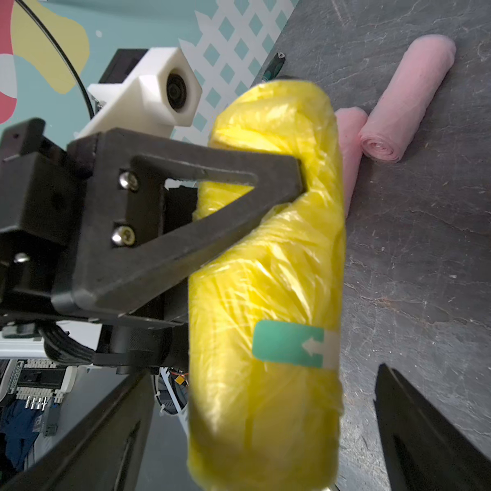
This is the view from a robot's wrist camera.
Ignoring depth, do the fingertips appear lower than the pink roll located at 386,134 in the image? yes
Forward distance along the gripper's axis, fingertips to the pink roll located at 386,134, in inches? 10.5 in
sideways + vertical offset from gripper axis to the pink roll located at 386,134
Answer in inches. 5.6 in to the right and 1.8 in up
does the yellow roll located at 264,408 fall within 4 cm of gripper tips yes
